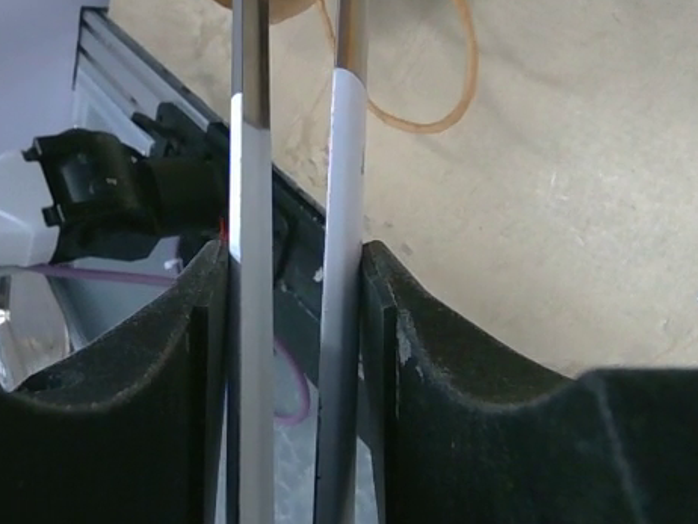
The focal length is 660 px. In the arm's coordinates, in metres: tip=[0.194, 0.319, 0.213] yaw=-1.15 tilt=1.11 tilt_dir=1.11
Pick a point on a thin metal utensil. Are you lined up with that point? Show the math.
Thin metal utensil: at (250, 278)
Spot straight below the gripper: (673, 180)
Error right in the picture ≈ 0.012 m (measured in the arm's xy plane; from this camera angle, the point appears left of the landing spot)
Error up in the picture ≈ -0.001 m
Picture right, in the arm's axes = (cos(yaw), sin(yaw)) = (cos(-1.15), sin(-1.15)) = (0.408, -0.913)
Picture up, in the arm's axes = (-sin(yaw), cos(yaw)) = (0.913, 0.408)
Move = error right × picture right + error up × picture up = 0.012 × (0.408, -0.913) + (-0.001) × (0.913, 0.408) = (0.004, -0.011) m
Goal = tip + move = (0.194, 0.319) + (0.004, -0.011) = (0.198, 0.308) m
Distance to move = √(0.004² + (-0.011)²) = 0.012 m
Lined up (within 0.02 m)? 0.012 < 0.02, so yes
